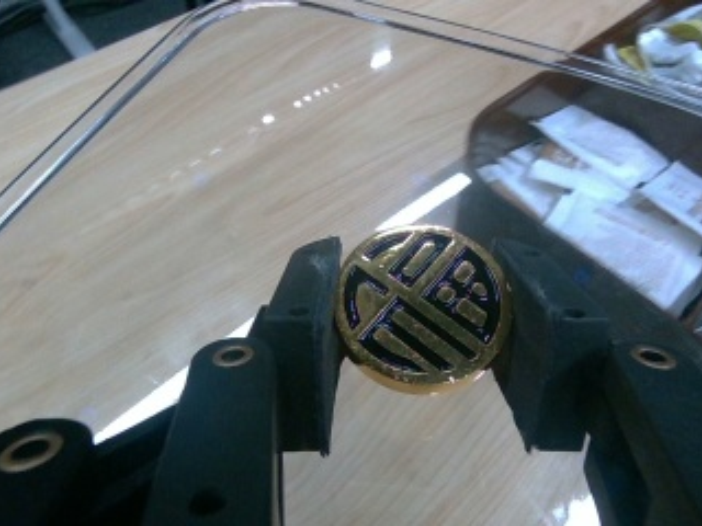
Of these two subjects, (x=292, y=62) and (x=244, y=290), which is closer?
(x=244, y=290)

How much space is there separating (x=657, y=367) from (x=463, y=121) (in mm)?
284

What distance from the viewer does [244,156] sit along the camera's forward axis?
1.050ft

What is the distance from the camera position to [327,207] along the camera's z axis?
0.947ft

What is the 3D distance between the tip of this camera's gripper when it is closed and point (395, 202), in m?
0.180

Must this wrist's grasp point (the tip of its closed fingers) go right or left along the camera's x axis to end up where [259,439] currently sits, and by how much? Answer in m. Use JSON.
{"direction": "left", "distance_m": 0.025}

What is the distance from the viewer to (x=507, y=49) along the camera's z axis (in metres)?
0.368

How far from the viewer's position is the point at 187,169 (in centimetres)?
31.7

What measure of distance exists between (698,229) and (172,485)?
0.793ft

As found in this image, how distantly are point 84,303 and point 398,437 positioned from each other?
181 millimetres

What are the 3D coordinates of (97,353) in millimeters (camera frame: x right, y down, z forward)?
(-127, 46, 244)

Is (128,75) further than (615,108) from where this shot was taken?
Yes

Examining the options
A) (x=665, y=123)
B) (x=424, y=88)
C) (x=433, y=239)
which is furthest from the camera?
(x=424, y=88)

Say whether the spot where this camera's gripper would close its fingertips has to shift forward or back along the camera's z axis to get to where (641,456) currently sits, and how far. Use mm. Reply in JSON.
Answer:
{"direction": "back", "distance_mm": 57}

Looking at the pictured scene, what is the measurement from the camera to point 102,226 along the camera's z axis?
29.4 cm

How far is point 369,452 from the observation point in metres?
0.207

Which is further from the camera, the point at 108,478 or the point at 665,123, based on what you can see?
the point at 665,123

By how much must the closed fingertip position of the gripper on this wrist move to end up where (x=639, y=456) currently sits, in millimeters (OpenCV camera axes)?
(21, 16, -56)

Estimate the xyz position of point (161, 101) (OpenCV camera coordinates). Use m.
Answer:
(-0.142, -0.121, 0.361)

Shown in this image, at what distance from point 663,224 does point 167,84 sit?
35.0cm

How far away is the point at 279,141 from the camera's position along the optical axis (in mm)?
326

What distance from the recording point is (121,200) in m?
0.305

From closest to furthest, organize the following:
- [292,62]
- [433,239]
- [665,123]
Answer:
[433,239]
[665,123]
[292,62]

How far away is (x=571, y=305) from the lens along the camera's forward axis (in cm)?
7.6

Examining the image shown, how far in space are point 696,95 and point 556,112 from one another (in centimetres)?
8.0

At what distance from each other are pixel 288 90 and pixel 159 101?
0.320 ft

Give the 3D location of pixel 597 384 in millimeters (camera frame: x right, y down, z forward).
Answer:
(39, 19, 73)
